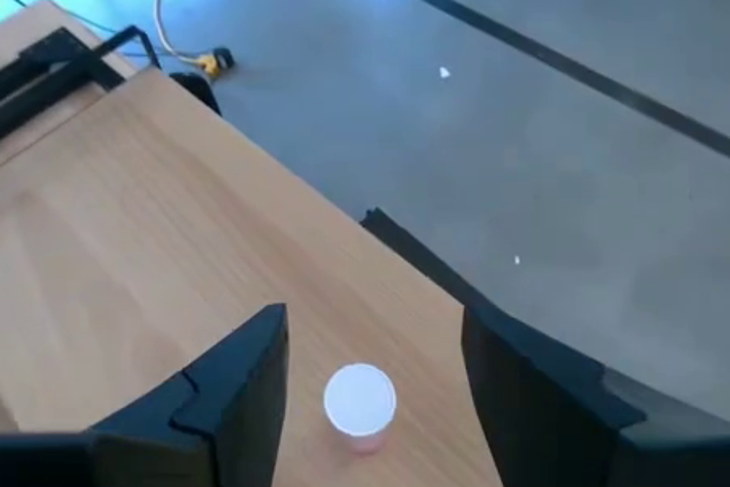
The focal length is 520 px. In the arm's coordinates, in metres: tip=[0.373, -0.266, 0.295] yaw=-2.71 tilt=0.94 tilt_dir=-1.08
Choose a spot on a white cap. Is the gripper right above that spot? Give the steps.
White cap: pixel (358, 392)
Going straight down, the gripper lands at: (387, 425)
Gap right in the image ≈ -0.010 m
Gap up in the image ≈ 0.011 m
Image right, in the arm's axes = (cos(yaw), sin(yaw)) = (cos(-2.71), sin(-2.71)) = (-0.908, -0.418)
Image up, in the arm's axes = (-sin(yaw), cos(yaw)) = (0.418, -0.908)
Move = gap right × image right + gap up × image up = -0.010 × (-0.908, -0.418) + 0.011 × (0.418, -0.908) = (0.014, -0.006) m
Goal = tip + move = (0.373, -0.266) + (0.014, -0.006) = (0.387, -0.272) m
Distance to move = √(0.014² + (-0.006)²) = 0.015 m
Lined up (within 0.02 m)? 0.015 < 0.02, so yes
